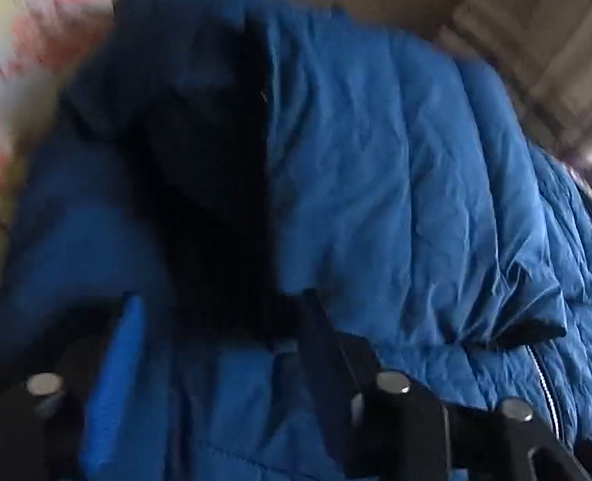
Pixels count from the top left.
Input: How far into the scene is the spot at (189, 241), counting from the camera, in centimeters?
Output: 15.1cm.
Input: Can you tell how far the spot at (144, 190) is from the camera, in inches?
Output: 6.0in.
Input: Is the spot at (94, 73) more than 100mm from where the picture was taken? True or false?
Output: True.
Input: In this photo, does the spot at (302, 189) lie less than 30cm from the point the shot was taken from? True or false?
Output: True.
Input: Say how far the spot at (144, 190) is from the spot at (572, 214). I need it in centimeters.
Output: 35.4cm.
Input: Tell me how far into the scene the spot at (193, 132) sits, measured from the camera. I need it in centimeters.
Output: 13.9cm.
